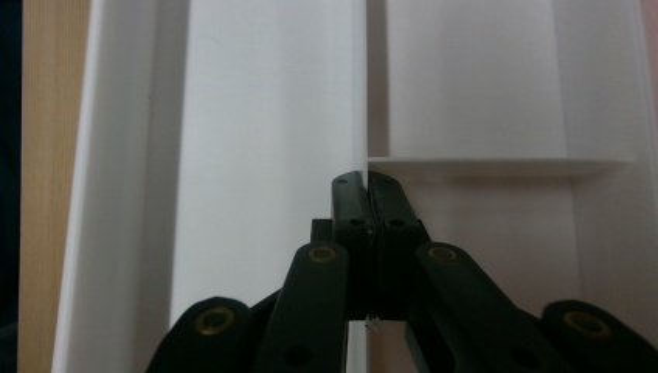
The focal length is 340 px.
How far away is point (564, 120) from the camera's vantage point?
205 millimetres

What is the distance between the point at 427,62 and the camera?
211 mm

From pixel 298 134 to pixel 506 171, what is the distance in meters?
0.124

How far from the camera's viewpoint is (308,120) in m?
0.212

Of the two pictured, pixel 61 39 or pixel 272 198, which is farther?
pixel 61 39

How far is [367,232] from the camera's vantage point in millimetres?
85

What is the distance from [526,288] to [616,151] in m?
0.086

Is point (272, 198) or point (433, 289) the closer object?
point (433, 289)

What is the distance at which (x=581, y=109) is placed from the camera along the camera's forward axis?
195 millimetres

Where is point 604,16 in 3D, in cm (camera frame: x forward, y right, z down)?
(18.2, 15.0, -9.2)

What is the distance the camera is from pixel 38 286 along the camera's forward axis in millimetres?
247

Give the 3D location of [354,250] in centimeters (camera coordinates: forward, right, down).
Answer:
(8.5, 0.7, 1.6)

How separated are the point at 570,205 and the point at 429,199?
84 millimetres

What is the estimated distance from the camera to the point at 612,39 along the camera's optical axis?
0.179 m

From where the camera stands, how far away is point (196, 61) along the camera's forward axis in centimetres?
22.0

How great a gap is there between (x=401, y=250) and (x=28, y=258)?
29.3 centimetres

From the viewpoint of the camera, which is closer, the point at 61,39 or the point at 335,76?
the point at 335,76
